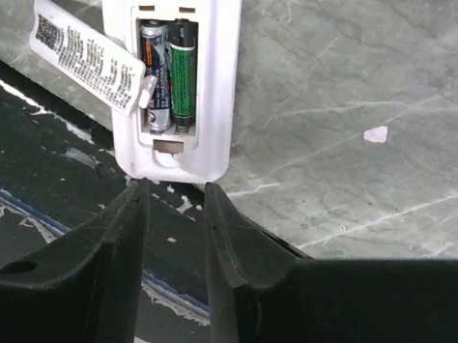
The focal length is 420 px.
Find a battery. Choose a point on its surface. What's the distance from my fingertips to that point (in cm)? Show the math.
Where the fingertips would meet: pixel (174, 190), depth ≈ 14.9 cm
Battery: pixel (154, 30), depth ≈ 14.5 cm
Forward = object depth − fingertip depth = 14.5 − 14.9 = -0.4 cm
Right of the fingertips ≈ -0.7 cm
Down from the fingertips ≈ -5.6 cm
Distance = √(forward² + right² + down²) = √((-0.4)² + (-0.7)² + (-5.6)²) = 5.7 cm
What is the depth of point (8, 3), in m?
0.17
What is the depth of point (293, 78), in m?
0.17
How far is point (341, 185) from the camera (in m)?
0.20
